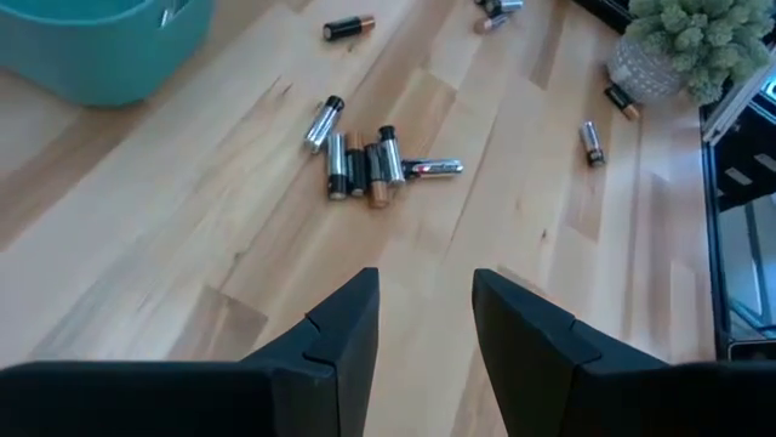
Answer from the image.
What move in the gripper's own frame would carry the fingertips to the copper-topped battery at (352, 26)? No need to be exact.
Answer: Left 45 millimetres, up 99 millimetres, forward 278 millimetres
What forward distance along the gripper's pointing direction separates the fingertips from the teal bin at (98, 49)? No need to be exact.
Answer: 110 millimetres
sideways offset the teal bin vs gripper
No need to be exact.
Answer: Left 154 millimetres
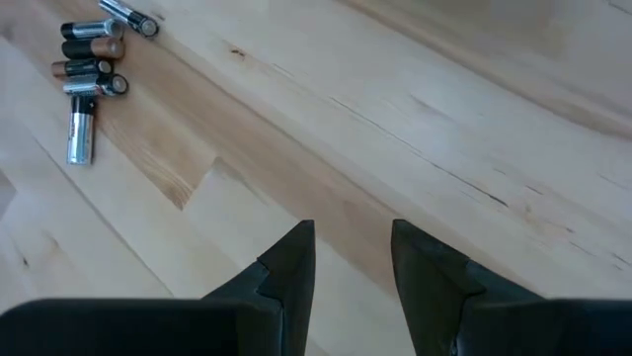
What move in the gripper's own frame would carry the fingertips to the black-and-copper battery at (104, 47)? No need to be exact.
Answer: Left 164 millimetres, up 66 millimetres, forward 146 millimetres
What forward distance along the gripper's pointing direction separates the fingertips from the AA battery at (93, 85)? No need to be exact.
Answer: 135 millimetres
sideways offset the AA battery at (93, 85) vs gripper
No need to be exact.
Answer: Left 170 millimetres
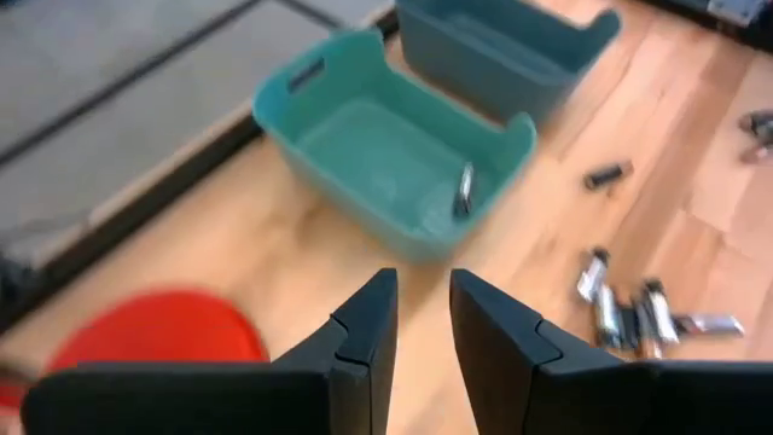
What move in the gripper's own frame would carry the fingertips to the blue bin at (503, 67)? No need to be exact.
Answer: Right 88 millimetres, up 66 millimetres, forward 270 millimetres
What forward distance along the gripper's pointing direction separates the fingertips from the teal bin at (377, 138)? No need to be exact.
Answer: 298 millimetres
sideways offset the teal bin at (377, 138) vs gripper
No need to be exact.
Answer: Left 24 millimetres
